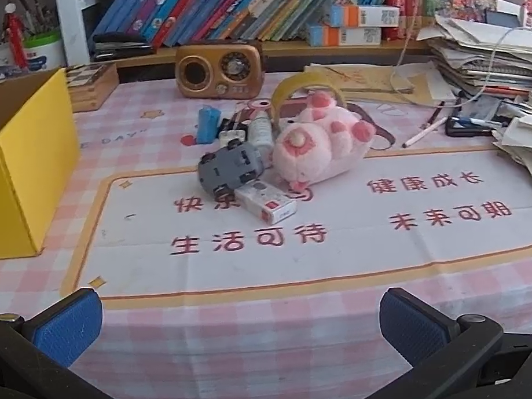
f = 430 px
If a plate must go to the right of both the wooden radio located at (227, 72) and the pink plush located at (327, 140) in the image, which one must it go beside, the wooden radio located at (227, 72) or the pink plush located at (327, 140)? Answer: the pink plush
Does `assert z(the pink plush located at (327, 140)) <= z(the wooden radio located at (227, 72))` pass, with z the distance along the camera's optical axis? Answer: yes
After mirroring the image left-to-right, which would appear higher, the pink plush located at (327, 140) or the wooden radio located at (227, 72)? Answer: the wooden radio
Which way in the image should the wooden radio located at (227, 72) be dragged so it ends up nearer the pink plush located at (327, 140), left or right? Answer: right
